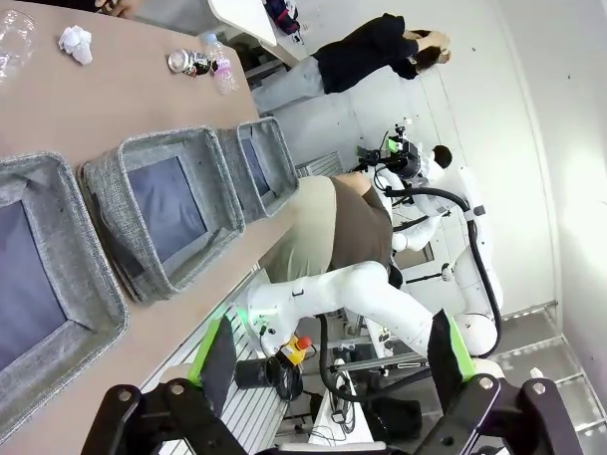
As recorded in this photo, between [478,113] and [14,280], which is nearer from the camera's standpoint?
[14,280]

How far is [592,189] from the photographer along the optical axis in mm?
2158

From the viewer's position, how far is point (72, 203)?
347 millimetres

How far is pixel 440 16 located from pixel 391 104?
1053mm

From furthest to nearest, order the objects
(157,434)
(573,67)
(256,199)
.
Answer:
(573,67)
(256,199)
(157,434)

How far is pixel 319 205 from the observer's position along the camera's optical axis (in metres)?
1.18

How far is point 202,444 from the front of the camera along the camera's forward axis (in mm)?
77

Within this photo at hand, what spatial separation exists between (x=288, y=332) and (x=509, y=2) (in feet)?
11.04

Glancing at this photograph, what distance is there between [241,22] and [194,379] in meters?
1.37

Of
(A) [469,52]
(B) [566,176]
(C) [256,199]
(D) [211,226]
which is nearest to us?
(D) [211,226]

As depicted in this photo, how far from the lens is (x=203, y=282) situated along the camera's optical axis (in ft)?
2.14

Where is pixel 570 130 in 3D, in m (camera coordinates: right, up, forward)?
(2.152, 0.790, 2.276)

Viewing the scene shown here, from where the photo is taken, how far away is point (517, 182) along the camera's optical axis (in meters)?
3.20

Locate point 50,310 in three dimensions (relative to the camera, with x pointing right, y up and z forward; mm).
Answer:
(-297, -96, 342)

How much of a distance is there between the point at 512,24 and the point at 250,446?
3.69m

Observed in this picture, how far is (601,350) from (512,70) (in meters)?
2.80

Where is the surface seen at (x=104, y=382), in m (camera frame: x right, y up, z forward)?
(-0.257, -0.199, 0.385)

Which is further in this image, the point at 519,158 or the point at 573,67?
the point at 519,158

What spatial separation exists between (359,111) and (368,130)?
220 millimetres

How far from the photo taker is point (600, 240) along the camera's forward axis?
2.17 meters

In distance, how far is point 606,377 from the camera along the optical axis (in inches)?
84.96

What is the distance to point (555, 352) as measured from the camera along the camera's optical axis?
3007 millimetres

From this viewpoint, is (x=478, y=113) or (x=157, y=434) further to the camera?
(x=478, y=113)
